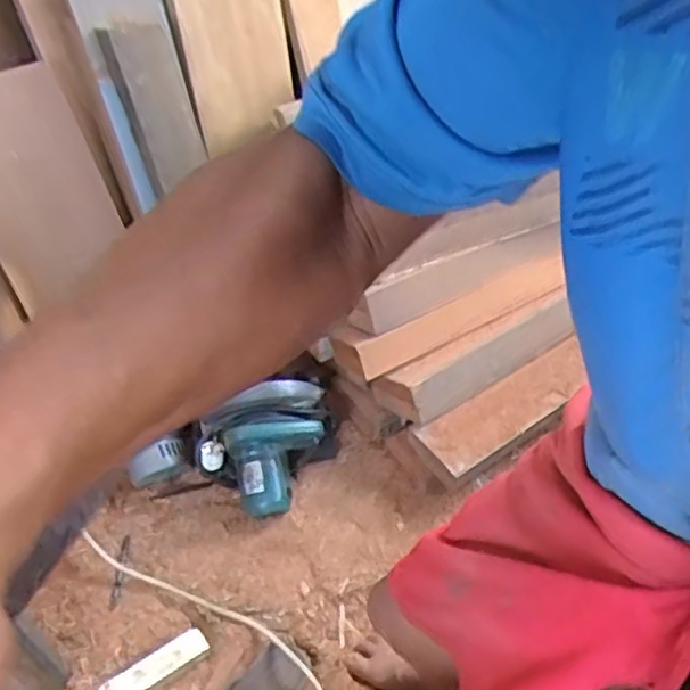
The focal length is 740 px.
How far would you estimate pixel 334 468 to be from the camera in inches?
54.56

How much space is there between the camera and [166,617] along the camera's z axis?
119.1cm

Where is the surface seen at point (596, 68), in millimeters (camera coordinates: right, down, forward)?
(85, -92, 251)

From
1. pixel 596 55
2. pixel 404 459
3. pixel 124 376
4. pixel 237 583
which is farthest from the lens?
pixel 404 459

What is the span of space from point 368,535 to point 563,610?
0.849m

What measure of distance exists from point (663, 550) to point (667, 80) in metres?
0.256

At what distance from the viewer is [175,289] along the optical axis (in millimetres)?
250

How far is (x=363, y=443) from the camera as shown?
1.413 metres

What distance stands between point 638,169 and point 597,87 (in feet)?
0.118

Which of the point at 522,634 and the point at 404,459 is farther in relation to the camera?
the point at 404,459

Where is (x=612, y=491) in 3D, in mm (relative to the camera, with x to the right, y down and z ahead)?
(166, 91, 439)

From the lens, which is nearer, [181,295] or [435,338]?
[181,295]

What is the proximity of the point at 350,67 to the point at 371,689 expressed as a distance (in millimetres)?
1036

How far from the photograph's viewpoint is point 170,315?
24.2 cm

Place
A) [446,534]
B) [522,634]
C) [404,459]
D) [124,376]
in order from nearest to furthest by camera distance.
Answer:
1. [124,376]
2. [522,634]
3. [446,534]
4. [404,459]

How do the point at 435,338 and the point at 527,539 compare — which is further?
the point at 435,338

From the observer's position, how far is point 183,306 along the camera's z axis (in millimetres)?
248

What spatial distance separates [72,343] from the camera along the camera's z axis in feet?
0.726

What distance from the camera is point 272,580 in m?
1.237

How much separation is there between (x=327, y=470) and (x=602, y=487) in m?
0.956

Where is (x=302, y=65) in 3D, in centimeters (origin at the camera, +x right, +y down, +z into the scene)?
(-8.8, -63.3, 178.5)

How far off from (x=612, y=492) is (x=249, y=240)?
28.9cm

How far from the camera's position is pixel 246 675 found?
1.103 meters
